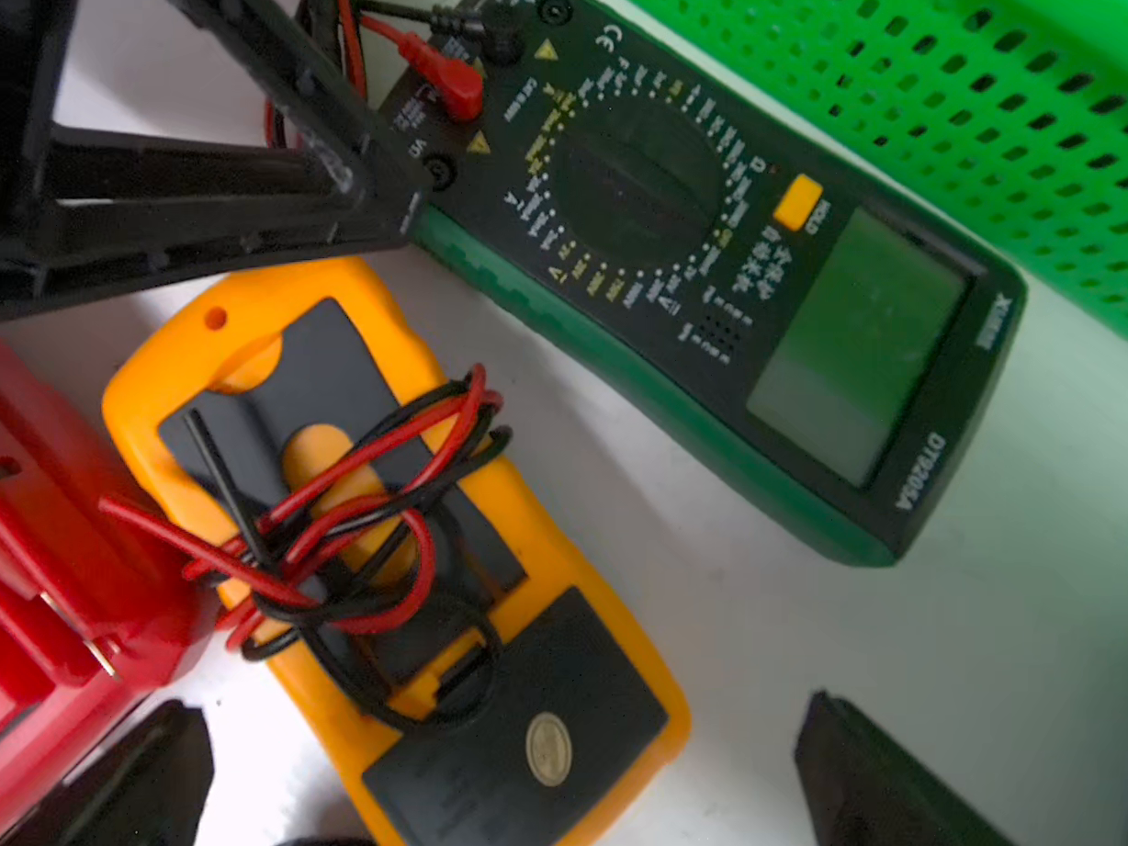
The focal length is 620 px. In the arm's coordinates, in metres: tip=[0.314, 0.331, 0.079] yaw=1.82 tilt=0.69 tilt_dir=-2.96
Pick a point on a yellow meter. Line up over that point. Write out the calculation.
Yellow meter: pixel (510, 750)
Where the gripper would land: (491, 682)
Error right in the picture ~ 0.004 m
Error up in the picture ~ -0.012 m
Picture right, in the arm's axes = (cos(yaw), sin(yaw)) = (cos(1.82), sin(1.82)) = (-0.247, 0.969)
Picture up, in the arm's axes = (-sin(yaw), cos(yaw)) = (-0.969, -0.247)
Move = error right * picture right + error up * picture up = 0.004 * (-0.247, 0.969) + (-0.012) * (-0.969, -0.247) = (0.011, 0.007) m
Goal = tip + move = (0.314, 0.331) + (0.011, 0.007) = (0.325, 0.338) m
Distance to move = sqrt(0.011**2 + 0.007**2) = 0.013 m
Lined up before moving (within 0.02 m)? 0.013 < 0.02, so yes
